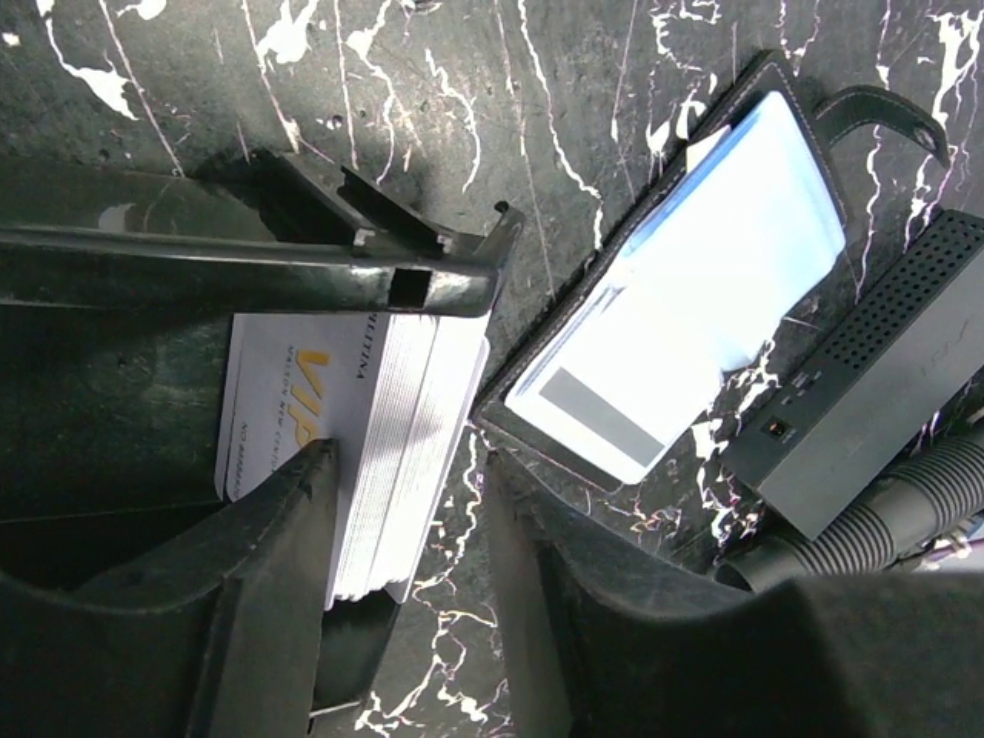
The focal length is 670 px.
To grasp the card holder seen at <863, 106>, the jaws have to slide right.
